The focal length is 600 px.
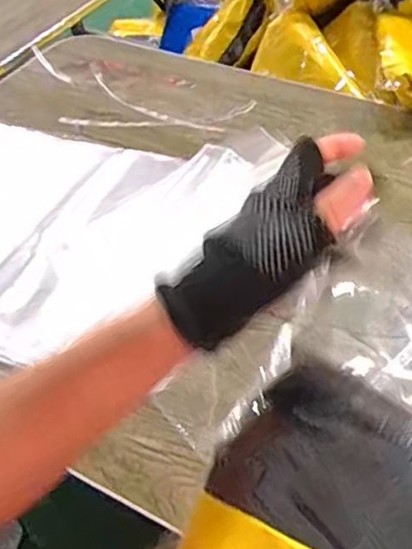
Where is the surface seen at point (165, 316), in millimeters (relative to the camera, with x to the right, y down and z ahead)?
(-19, 21, 322)

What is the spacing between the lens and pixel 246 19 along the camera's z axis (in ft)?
3.431

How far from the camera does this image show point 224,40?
1073mm

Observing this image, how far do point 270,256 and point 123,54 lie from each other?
0.804 meters

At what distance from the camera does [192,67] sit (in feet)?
3.059

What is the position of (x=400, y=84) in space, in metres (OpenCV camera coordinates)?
(0.252, -0.247, 0.742)

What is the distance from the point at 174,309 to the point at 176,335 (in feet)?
0.046

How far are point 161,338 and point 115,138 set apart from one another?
0.585 meters

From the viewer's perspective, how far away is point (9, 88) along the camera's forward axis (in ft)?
3.268

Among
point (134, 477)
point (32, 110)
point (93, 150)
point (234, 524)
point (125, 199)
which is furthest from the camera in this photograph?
point (32, 110)

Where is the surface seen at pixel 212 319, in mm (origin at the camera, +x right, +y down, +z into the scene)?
(5, 23, 326)

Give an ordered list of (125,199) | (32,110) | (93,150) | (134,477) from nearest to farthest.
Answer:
(134,477), (125,199), (93,150), (32,110)

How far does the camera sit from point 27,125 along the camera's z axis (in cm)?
90.5

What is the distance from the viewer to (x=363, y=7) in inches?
37.08

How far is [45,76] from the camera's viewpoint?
3.286ft

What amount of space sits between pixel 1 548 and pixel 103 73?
28.78 inches

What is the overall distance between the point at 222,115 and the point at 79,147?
19.6cm

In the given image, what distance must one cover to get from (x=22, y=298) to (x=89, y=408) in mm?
368

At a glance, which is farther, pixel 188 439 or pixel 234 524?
pixel 188 439

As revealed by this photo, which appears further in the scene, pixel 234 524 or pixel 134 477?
pixel 134 477

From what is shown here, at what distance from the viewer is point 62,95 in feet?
3.094

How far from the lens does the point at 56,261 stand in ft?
2.279
